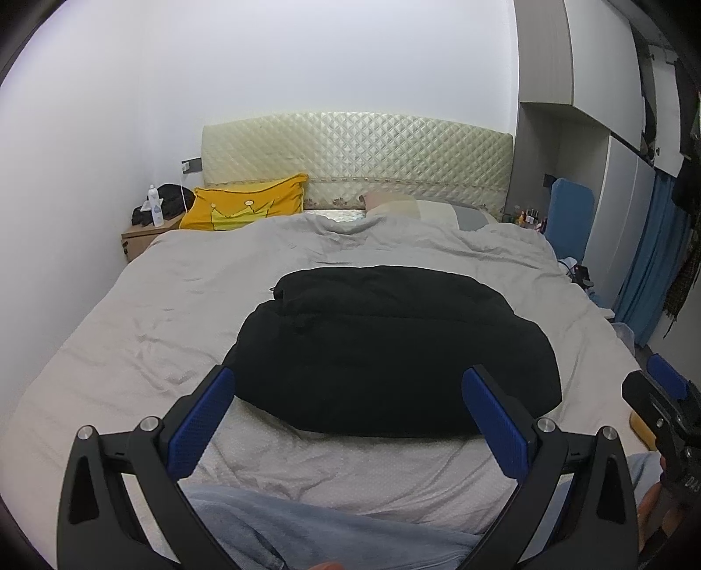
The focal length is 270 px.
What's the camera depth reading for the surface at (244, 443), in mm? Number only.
344

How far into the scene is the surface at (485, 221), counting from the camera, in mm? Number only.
1089

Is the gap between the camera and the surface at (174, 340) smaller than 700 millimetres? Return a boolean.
True

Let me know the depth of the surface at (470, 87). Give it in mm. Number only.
1080

